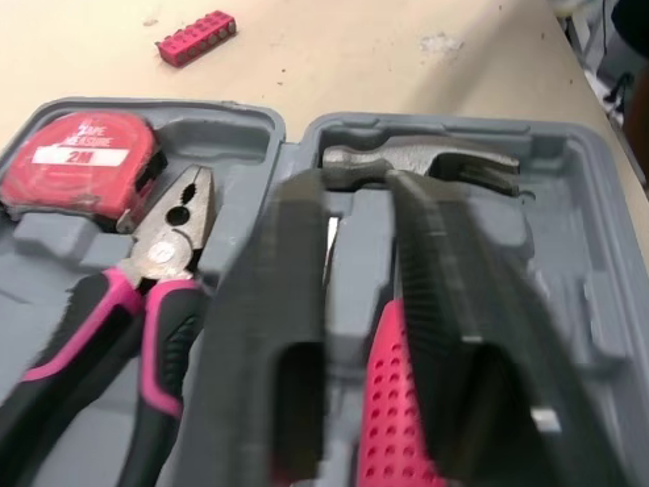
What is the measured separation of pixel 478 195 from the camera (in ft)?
0.628

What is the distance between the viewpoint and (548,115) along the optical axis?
0.246 metres

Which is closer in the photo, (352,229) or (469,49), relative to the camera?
(352,229)

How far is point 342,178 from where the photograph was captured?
0.661ft

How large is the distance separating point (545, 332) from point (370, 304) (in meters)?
0.100

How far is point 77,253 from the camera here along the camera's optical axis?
0.190m

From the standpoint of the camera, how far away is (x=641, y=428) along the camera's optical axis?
0.140 m

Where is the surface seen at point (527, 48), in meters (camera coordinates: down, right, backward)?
(-0.108, 0.112, -0.278)

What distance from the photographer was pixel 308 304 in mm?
64

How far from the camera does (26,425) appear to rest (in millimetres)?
152

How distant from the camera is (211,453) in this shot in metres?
0.059

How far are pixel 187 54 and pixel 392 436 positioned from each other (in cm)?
24.6

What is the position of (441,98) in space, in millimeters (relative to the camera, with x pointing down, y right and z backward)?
(-74, 60, -259)

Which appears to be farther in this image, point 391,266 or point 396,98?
point 396,98

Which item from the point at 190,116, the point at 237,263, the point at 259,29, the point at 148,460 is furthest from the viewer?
the point at 259,29

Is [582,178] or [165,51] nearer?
[582,178]

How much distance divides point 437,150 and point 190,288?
0.343ft

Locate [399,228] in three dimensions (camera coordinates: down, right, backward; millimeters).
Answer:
(-2, 12, -83)

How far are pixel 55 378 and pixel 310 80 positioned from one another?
7.44 inches

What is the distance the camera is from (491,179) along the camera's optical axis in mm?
195

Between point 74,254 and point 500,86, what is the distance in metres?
0.214

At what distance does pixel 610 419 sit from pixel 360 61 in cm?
21.1

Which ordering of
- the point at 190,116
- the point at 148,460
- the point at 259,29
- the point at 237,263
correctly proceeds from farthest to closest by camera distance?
the point at 259,29, the point at 190,116, the point at 148,460, the point at 237,263
